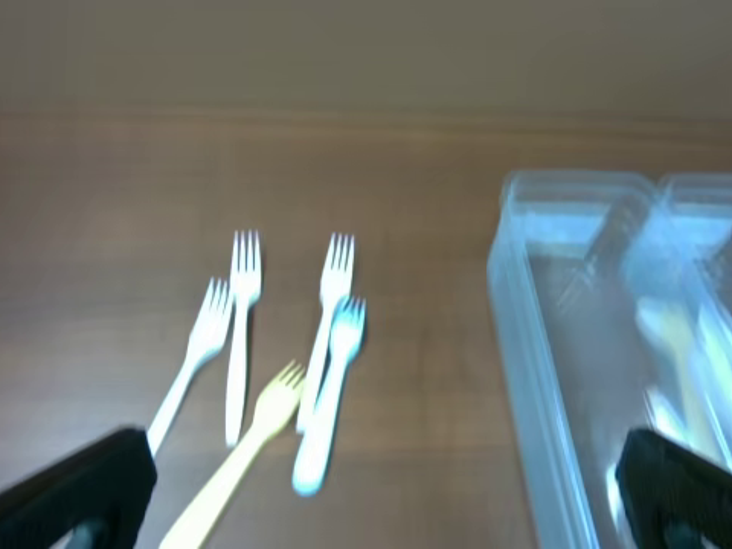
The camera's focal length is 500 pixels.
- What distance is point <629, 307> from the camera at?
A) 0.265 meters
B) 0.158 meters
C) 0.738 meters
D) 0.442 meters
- D)
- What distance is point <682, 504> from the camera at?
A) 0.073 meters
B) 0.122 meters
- A)
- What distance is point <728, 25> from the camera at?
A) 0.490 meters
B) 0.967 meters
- A)
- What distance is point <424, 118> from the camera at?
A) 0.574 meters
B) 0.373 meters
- A)
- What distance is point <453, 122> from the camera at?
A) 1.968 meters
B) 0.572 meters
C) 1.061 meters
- B)
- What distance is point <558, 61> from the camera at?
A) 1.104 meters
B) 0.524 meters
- B)
